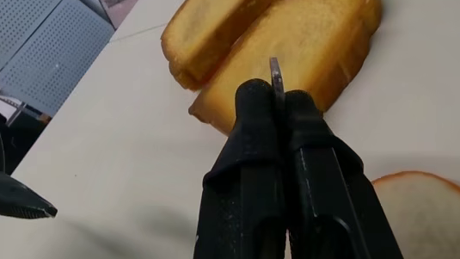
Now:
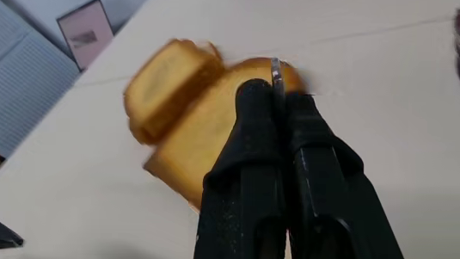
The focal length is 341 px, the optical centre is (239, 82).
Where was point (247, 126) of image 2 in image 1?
on the gripper
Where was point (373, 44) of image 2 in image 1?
out of view
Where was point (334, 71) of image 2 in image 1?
out of view
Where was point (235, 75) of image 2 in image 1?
[289, 1]
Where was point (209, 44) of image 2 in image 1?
out of view
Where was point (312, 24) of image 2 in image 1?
out of view
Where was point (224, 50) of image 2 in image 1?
out of view
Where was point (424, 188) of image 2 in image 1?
out of view
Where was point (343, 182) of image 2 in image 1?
on the gripper
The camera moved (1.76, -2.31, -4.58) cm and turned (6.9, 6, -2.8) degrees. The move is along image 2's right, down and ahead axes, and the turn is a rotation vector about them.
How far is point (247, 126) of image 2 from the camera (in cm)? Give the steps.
Match in image 1: it moves with the camera, so can't triangulate
Depth by eye ≈ 7.4 cm
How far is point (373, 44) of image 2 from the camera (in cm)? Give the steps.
Match in image 1: out of view, so can't triangulate
Depth by eye ≈ 26.8 cm
